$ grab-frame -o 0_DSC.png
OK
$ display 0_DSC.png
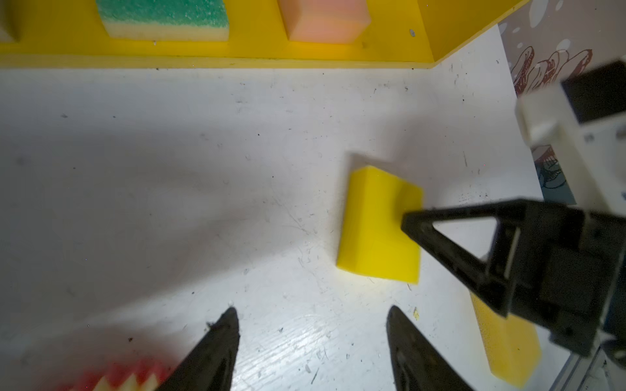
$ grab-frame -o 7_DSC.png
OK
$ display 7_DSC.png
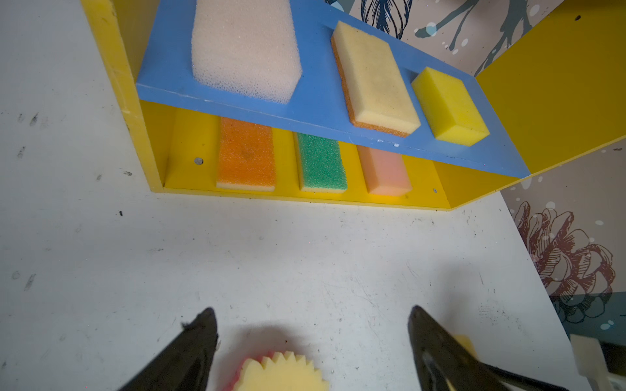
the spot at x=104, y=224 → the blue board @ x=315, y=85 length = 24cm.
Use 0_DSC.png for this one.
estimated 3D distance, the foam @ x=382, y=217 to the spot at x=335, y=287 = 7cm.
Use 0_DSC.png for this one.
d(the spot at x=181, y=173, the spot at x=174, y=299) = 8cm.
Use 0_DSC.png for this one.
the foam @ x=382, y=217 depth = 19cm.
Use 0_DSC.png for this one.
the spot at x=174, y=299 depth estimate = 14cm.
